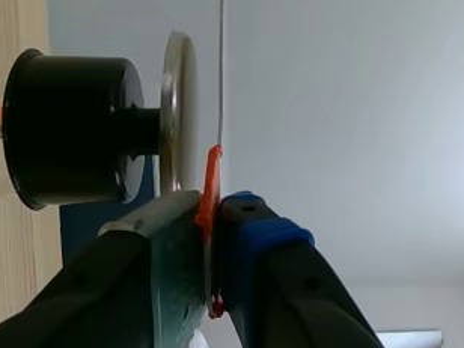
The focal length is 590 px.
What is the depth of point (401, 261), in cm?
260.1
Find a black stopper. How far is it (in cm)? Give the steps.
Position in the image: (82, 131)
Edge pixels: (3, 129), (158, 129)
Apparent span = 158 - 3 = 155 px
Actual span ≈ 3.5 cm
Depth = focal length × actual span / apparent span = 590 × 3.5 / 155 = 13.3 cm
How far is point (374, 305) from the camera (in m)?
2.850
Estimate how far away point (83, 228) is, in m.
0.589
